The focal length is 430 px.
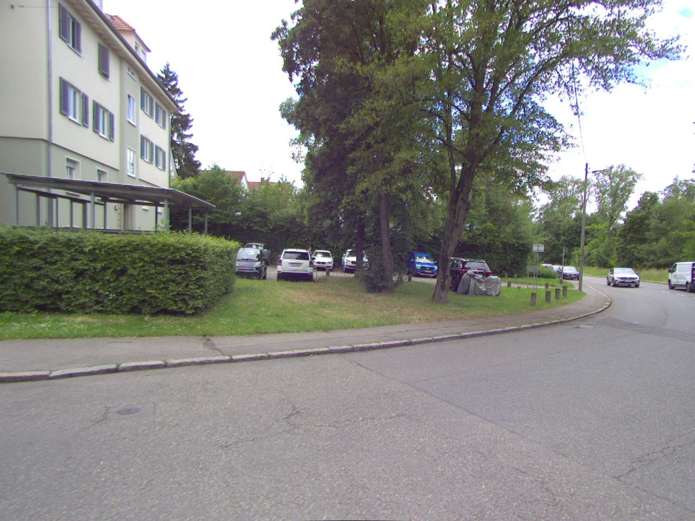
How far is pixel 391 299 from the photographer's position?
14.3 meters

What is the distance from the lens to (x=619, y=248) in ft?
186

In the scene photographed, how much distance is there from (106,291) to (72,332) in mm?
2003

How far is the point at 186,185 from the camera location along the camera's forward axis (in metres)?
34.5

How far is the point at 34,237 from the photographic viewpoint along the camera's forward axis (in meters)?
8.76

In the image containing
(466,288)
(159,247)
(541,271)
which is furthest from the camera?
(541,271)

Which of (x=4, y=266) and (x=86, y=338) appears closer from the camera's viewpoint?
(x=86, y=338)

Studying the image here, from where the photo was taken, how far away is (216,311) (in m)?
9.87

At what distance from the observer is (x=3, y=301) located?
29.1ft

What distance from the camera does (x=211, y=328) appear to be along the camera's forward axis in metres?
8.37

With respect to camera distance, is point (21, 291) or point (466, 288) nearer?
point (21, 291)

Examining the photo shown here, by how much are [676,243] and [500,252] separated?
30.7 metres

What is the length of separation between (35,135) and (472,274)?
61.6ft

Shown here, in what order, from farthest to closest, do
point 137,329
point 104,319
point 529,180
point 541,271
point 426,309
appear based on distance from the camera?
point 541,271 → point 529,180 → point 426,309 → point 104,319 → point 137,329

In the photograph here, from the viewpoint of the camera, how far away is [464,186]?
14.7 meters

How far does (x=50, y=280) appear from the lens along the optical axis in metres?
8.89

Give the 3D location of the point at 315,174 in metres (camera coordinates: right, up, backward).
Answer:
(-1.31, 3.40, -17.63)

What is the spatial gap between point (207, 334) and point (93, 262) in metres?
3.02

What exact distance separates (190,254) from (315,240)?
26393 millimetres

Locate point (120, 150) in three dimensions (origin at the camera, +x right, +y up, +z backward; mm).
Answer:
(-12340, 5766, -23623)

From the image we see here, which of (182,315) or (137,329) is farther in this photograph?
(182,315)

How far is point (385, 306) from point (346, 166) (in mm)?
4794

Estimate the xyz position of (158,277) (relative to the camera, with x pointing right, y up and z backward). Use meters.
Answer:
(-4.00, -0.35, -9.13)
